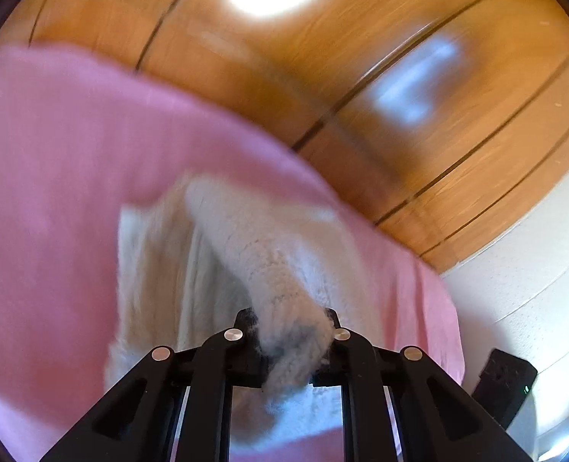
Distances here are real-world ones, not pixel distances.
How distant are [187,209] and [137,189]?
60 mm

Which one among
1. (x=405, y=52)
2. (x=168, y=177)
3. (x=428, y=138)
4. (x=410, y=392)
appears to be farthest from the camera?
(x=428, y=138)

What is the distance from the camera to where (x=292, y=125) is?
0.413 meters

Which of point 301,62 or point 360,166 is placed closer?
point 301,62

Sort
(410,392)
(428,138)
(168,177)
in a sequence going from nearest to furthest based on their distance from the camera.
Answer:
(410,392), (168,177), (428,138)

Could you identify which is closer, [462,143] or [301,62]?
[301,62]

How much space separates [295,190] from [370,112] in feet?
0.725

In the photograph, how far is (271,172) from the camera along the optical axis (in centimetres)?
37.4

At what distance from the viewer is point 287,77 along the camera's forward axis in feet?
1.115

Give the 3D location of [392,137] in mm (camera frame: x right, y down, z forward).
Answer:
(232, -203, 439)

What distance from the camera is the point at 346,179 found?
521mm

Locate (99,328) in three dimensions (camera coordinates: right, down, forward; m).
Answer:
(-0.128, 0.067, 0.114)

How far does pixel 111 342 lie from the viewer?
11.4 cm

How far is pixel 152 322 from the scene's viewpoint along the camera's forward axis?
0.459 feet

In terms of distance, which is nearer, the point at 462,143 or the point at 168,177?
the point at 168,177

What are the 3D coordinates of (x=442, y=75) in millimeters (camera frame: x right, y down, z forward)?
(318, -314, 313)

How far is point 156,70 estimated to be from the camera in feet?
0.959

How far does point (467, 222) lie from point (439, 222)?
178 millimetres

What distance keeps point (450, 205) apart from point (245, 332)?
0.793 metres

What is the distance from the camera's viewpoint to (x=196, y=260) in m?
0.176

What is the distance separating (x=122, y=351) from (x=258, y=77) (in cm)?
41.4

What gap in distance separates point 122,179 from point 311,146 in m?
0.359

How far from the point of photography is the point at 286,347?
0.258 feet
